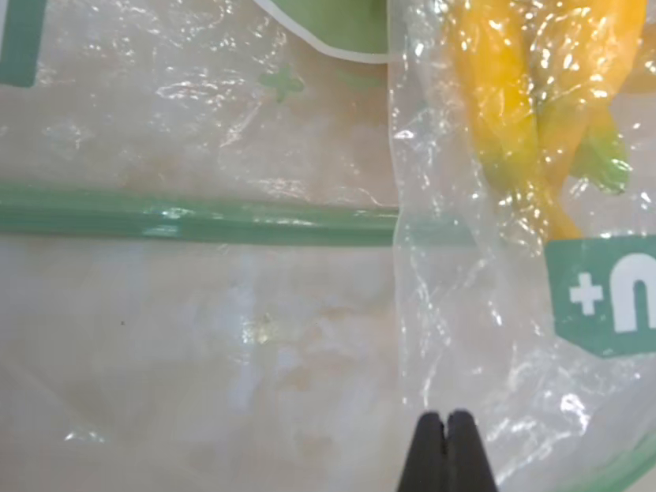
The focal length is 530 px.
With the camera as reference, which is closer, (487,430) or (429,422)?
(429,422)

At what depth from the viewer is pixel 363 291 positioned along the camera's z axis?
19.5 centimetres

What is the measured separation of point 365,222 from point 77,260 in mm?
87

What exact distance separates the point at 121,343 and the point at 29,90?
7.5 cm

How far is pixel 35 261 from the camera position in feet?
0.556

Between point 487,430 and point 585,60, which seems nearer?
point 585,60

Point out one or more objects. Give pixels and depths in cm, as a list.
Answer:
- bananas (549,12): 13.5 cm

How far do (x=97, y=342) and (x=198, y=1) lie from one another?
0.354 feet

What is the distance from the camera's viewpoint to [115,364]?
0.172 meters

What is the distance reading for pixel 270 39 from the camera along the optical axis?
19.9 centimetres

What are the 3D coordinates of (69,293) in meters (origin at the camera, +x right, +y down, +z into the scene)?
(-0.068, 0.010, 0.171)

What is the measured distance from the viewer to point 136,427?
6.72 inches

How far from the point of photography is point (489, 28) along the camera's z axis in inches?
5.51

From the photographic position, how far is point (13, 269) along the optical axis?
0.551 feet

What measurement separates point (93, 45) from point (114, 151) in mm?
34

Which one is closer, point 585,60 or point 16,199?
point 585,60

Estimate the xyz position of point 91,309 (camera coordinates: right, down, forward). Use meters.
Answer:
(-0.062, 0.014, 0.172)

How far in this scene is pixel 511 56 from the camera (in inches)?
5.50
